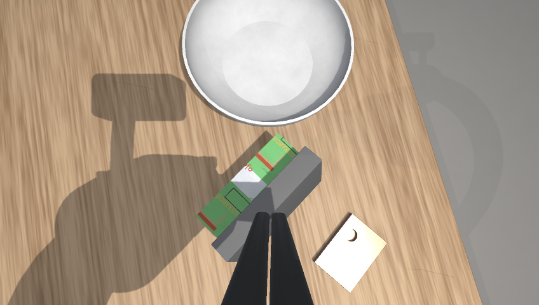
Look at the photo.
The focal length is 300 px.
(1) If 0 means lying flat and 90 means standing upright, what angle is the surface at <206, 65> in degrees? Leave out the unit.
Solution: 41
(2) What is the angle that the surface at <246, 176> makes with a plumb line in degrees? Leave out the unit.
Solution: 90
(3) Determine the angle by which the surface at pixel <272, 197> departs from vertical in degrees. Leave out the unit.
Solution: 75
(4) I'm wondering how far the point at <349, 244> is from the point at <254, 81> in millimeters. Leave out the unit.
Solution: 209
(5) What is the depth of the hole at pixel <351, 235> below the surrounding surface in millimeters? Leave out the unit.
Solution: 7
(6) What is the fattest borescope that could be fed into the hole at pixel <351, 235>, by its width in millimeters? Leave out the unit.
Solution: 14
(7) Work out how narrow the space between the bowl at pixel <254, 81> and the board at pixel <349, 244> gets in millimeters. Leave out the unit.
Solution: 114
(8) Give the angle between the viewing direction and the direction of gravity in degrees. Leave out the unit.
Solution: 10
